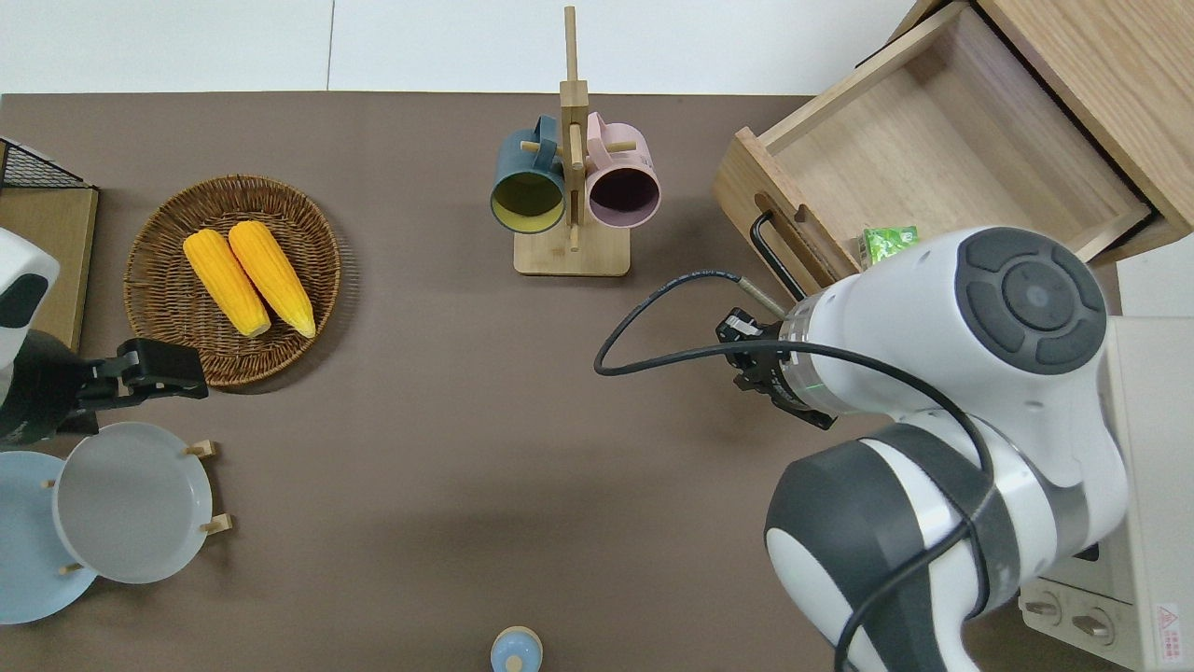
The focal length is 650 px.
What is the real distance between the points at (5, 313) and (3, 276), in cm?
1.9
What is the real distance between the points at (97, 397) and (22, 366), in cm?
7.4
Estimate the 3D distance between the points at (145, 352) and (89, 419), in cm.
14.4
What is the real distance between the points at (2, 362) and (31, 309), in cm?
3.1
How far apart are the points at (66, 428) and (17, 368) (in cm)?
15.1
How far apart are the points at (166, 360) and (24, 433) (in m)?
0.09
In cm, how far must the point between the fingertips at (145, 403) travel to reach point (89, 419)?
4.3
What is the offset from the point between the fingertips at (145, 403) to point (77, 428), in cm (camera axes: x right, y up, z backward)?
-3.8, -1.7, 2.1
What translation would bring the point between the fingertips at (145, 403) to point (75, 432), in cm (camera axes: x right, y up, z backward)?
-3.7, -2.0, 2.5
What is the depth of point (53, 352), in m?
0.40
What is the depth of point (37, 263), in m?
0.35
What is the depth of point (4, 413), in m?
0.36
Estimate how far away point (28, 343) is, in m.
0.38
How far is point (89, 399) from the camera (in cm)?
43.3
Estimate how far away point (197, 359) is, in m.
0.48
